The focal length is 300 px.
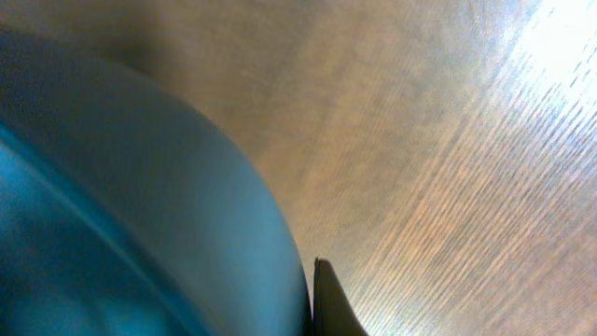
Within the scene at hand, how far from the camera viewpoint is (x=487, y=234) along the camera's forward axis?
150mm

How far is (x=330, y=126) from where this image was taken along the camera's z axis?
14.3 cm

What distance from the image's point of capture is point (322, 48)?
0.434 ft

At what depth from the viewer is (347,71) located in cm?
13.4

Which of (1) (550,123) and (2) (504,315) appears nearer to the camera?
(1) (550,123)

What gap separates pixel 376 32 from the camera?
0.415ft

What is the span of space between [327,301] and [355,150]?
8.9 centimetres

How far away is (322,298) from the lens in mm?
69

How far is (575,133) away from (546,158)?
0.045 feet

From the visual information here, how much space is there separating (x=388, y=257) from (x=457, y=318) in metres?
0.056

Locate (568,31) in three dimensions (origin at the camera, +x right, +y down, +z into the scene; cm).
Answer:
(10.5, -5.2, 11.6)

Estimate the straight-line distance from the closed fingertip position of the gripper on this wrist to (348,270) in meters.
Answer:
0.085

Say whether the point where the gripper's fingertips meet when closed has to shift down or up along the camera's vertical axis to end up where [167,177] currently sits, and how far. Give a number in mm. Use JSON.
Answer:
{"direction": "up", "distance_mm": 33}

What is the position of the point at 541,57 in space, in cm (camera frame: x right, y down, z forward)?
(9.8, -4.4, 12.0)

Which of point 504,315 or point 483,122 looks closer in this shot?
point 483,122

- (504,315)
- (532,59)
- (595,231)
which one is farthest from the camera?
(504,315)

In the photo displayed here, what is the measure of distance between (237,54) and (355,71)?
55mm

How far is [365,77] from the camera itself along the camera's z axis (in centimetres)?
13.3

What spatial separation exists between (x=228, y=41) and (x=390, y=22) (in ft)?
0.234

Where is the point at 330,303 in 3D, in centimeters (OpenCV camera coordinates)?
(0.8, 3.0, 6.7)

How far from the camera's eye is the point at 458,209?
0.484 ft

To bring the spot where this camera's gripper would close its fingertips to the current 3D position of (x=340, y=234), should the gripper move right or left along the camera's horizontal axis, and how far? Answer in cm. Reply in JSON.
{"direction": "right", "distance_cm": 2.4}

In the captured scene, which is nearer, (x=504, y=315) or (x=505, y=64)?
(x=505, y=64)

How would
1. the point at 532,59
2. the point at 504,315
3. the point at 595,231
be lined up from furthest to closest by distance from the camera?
1. the point at 504,315
2. the point at 595,231
3. the point at 532,59

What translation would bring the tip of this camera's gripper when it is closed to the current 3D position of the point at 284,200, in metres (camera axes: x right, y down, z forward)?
(-0.006, -0.017, 0.066)

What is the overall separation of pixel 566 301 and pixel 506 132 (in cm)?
10.1

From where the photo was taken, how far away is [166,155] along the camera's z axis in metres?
0.061
